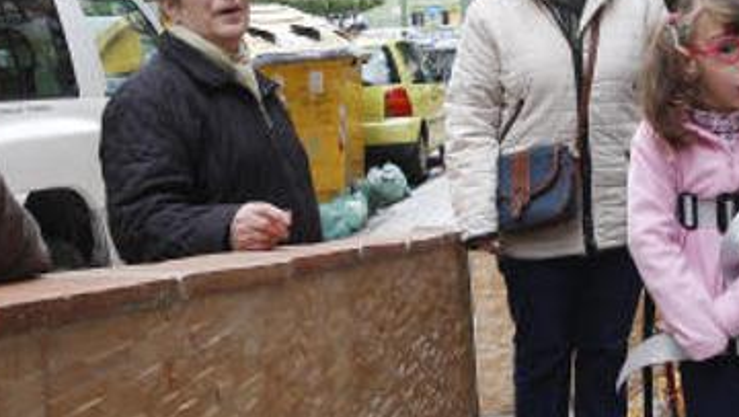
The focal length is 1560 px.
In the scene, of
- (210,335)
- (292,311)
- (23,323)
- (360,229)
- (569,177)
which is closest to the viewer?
(23,323)

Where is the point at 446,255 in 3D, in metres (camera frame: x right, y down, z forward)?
(0.22, 0.14, 4.52)

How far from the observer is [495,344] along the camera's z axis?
6.23 meters

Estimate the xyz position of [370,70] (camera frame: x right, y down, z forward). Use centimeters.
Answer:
(2, -160, 1818)

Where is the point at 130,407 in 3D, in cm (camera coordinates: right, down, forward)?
(-31, 26, 207)

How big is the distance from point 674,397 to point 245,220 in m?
1.10

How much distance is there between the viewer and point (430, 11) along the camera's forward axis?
65655 millimetres

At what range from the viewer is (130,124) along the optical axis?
3.61m

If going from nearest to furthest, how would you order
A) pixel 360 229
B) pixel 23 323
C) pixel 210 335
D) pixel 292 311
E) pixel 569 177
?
pixel 23 323, pixel 210 335, pixel 292 311, pixel 569 177, pixel 360 229

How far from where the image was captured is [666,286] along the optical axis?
3.29 m

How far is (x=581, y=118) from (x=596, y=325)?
609 millimetres

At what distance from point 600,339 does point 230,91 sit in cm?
142

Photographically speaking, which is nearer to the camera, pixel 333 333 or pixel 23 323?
pixel 23 323

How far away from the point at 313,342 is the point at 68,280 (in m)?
1.01

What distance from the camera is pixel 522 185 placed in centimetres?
430

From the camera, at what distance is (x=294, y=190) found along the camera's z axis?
384cm

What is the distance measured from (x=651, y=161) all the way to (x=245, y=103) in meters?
1.00

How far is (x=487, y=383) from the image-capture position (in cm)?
623

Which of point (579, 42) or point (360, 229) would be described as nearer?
point (579, 42)

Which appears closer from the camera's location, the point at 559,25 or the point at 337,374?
the point at 337,374

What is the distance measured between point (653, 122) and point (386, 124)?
13675 mm

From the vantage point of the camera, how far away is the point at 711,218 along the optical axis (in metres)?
3.34

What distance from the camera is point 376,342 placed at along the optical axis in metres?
3.61
